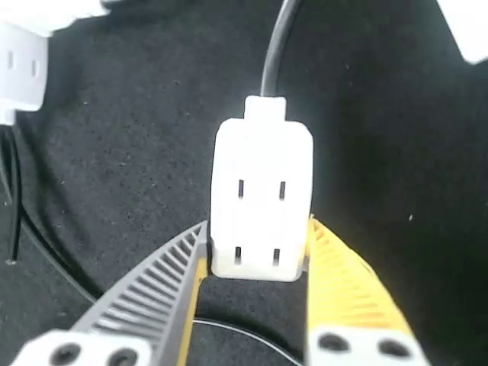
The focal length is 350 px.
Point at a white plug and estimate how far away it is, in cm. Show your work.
Position in the image: (263, 158)
Opposite edges: (256, 278), (267, 98)
Size in the image = sqrt((267 - 256)^2 + (278 - 98)^2) = 180 px
Actual size: about 5.9 cm
Distance = focal length * actual size / size in the image = 350 * 5.9 / 180 = 11.5 cm
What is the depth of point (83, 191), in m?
0.160
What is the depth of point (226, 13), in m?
0.146
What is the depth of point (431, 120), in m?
0.137
